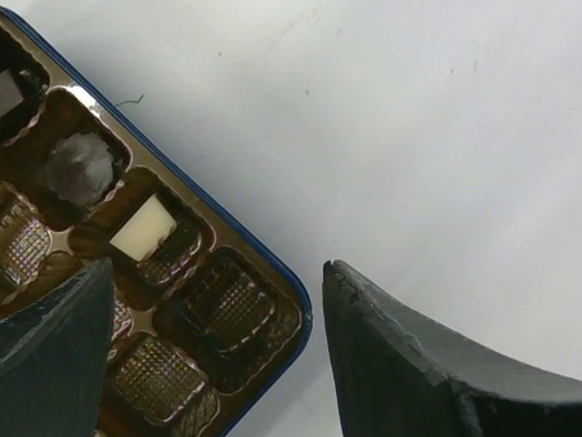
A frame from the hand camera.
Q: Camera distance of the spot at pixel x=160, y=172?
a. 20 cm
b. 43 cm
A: a. 20 cm
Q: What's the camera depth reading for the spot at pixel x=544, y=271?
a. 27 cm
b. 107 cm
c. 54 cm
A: a. 27 cm
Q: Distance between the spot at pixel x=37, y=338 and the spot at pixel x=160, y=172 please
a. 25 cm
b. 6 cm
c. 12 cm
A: c. 12 cm
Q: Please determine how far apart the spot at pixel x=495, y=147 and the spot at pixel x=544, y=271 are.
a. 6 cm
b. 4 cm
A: a. 6 cm
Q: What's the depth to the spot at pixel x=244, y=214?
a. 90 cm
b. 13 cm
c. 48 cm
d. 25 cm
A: d. 25 cm
